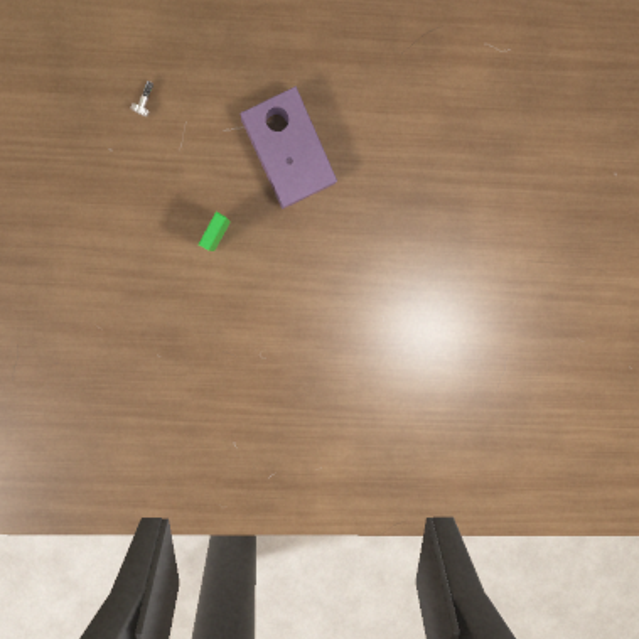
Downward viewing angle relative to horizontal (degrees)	82°
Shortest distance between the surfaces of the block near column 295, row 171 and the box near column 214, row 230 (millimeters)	37mm
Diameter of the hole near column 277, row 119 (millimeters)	15mm
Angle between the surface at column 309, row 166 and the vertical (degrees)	90°
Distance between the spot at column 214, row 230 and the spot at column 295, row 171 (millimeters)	73mm
